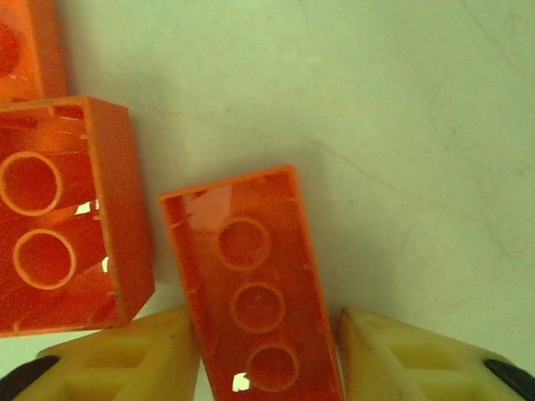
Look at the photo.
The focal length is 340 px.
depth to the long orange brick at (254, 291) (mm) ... 81
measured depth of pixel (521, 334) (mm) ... 95
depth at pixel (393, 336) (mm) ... 73
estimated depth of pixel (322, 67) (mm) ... 85
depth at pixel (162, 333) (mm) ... 73
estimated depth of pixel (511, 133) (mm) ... 87
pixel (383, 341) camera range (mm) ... 71
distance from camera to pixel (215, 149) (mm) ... 88
